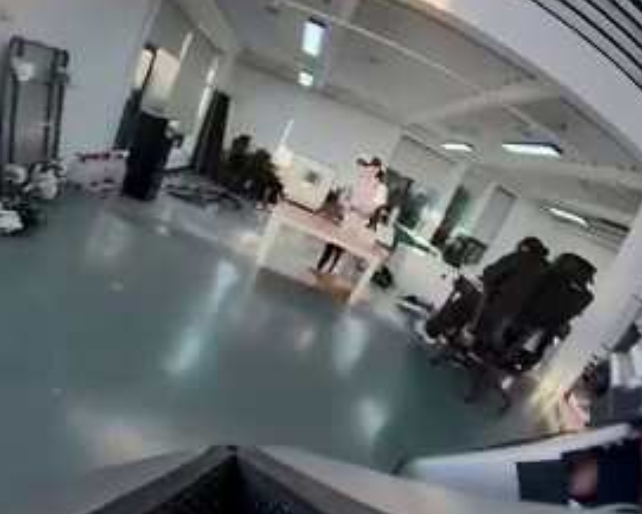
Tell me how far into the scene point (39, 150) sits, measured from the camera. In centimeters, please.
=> Approximately 213 cm.
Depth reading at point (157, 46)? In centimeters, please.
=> Approximately 408 cm.
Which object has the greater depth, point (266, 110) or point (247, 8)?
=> Point (266, 110).
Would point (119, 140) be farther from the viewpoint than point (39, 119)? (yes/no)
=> Yes.
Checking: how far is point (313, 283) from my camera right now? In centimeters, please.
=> Approximately 313 cm.
